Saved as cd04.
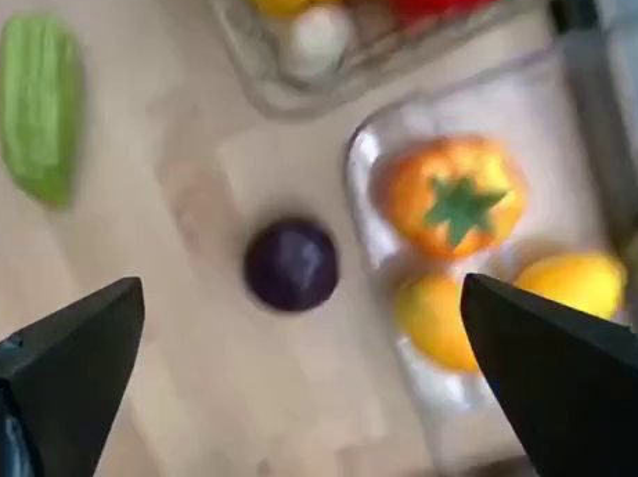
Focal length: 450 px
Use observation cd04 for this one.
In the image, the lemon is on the right.
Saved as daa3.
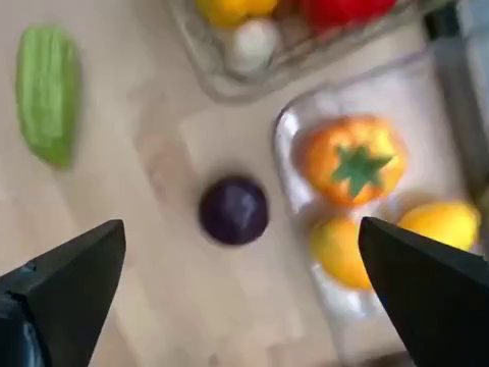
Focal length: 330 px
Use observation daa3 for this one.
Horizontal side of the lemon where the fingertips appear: left
